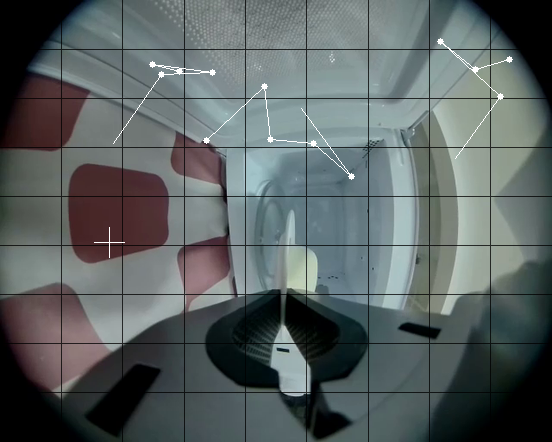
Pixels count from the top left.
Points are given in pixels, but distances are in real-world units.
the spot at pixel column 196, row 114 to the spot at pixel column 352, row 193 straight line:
31.7cm.
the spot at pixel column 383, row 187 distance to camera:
13.5cm.
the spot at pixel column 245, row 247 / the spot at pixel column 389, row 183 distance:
19.5cm.
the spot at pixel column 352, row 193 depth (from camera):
27.9cm.
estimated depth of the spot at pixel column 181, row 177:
11.7cm.
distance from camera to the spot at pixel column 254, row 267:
17.2cm.
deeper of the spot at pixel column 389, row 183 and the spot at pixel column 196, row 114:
The spot at pixel column 389, row 183.
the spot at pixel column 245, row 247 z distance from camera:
16.5cm.
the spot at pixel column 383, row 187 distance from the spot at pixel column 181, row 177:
23.7cm.
